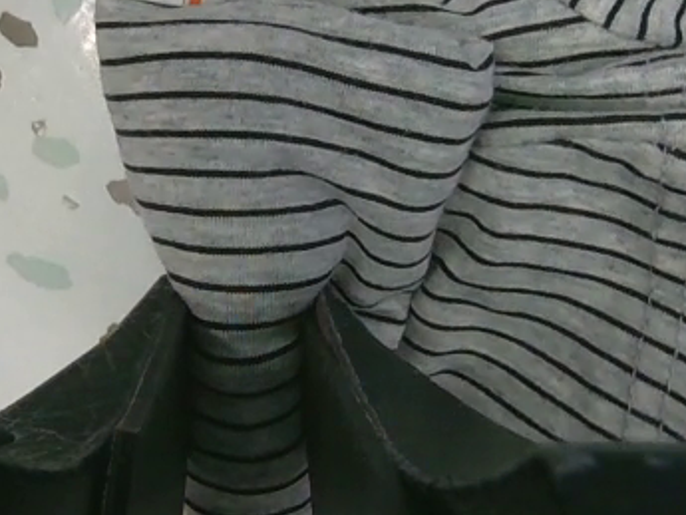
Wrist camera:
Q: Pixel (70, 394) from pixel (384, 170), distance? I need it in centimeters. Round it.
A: 6
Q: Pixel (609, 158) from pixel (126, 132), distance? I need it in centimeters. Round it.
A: 8
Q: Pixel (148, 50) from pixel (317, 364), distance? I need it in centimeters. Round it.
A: 5
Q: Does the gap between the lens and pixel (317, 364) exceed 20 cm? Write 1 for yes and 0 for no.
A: 0
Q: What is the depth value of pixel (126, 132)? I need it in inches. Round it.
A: 5
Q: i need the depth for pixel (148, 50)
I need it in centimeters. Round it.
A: 11
